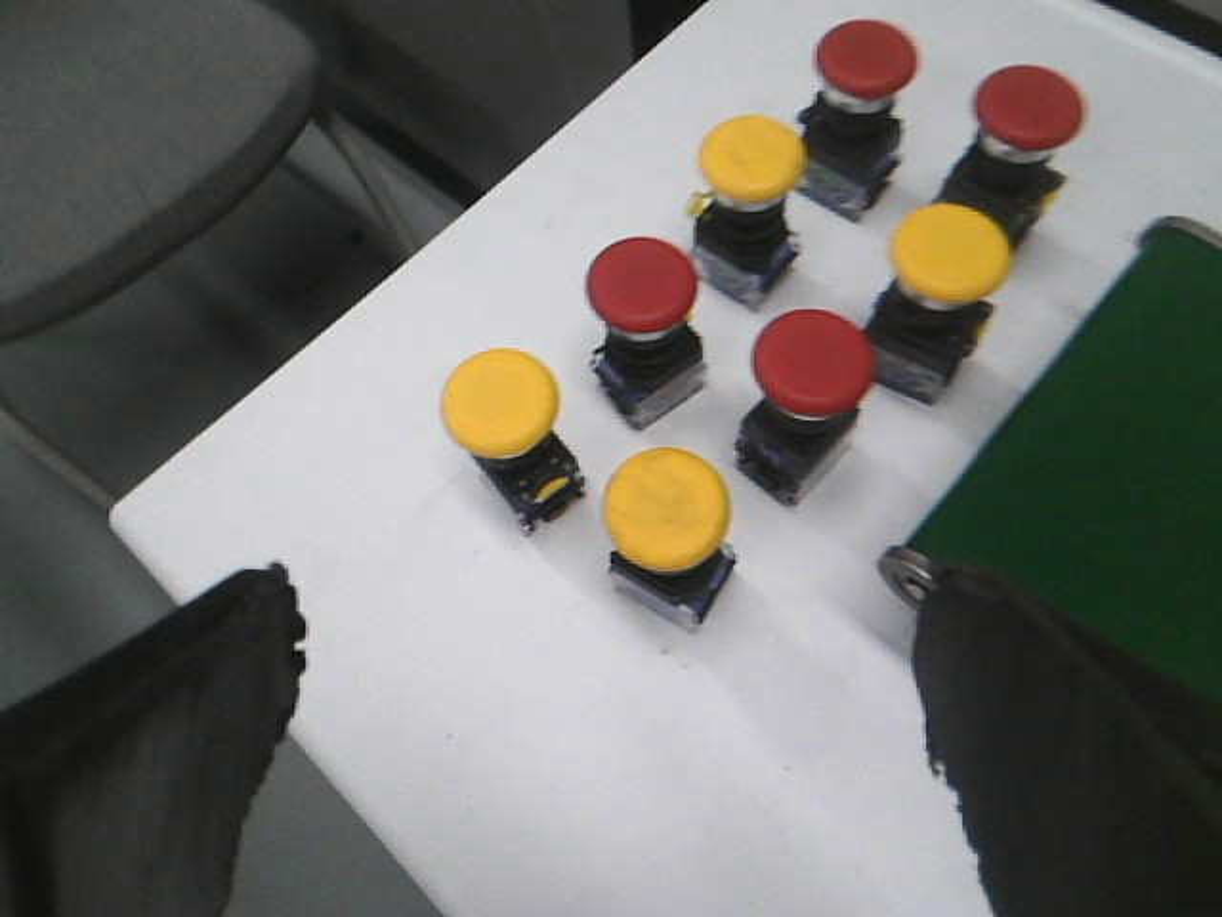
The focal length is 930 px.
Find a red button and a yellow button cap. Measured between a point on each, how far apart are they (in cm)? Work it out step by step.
Red button: at (812, 363), depth ≈ 29.2 cm
Yellow button cap: at (948, 249), depth ≈ 30.7 cm
Difference across the image ≈ 6.1 cm
Depth difference = 30.7 - 29.2 = 1.5 cm
Total distance = √(difference across the image² + depth difference²) = √(6.1² + 1.5²) = 6.3 cm
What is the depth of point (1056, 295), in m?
0.38
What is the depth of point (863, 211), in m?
0.40
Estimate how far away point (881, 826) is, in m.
0.30
